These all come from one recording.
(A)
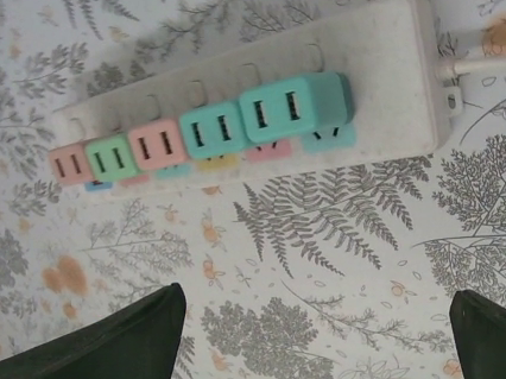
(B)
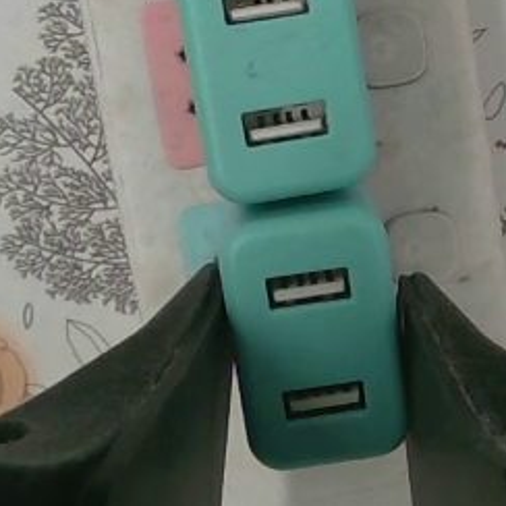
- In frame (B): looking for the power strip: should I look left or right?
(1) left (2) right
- 2
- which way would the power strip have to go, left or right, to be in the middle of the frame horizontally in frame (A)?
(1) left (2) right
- 1
